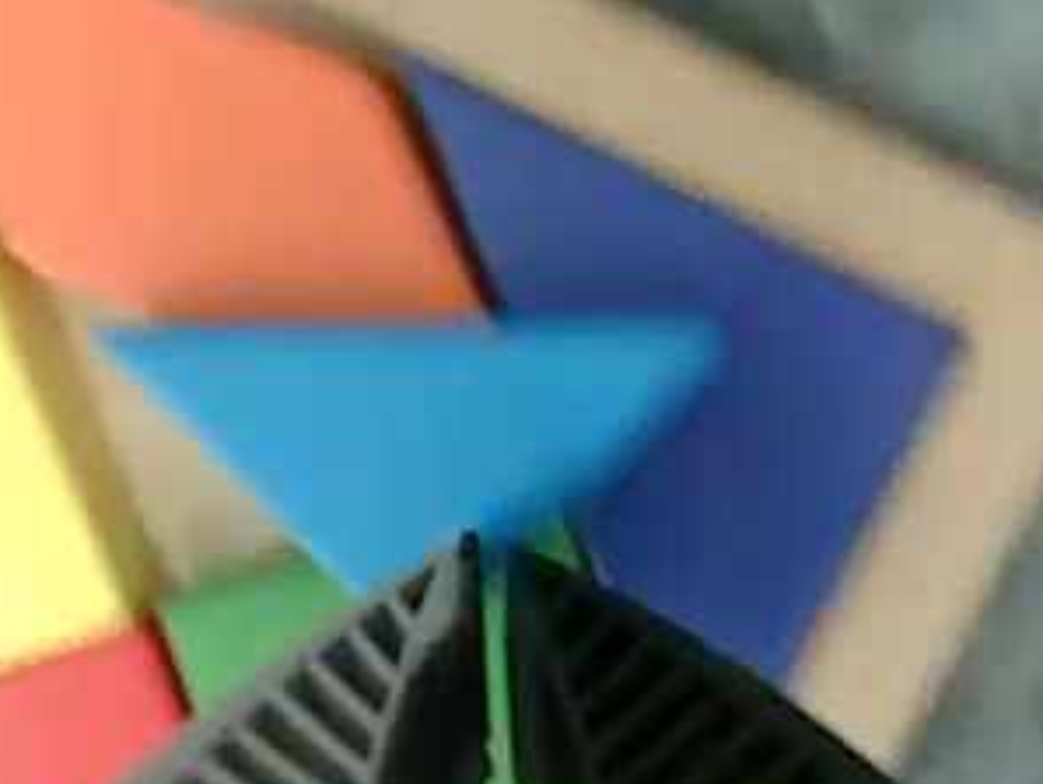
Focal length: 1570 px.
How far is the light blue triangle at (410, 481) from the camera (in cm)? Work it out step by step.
Physical size ≈ 2.0 cm
Edges: (407, 323), (413, 568)
Size in pixels = sqrt((413 - 407)^2 + (568 - 323)^2) = 245 px
Depth = focal length * physical size / size in pixels = 1570 * 2.0 / 245 = 12.8 cm
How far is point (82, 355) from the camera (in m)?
0.136
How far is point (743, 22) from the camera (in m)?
0.129
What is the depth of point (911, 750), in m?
0.138
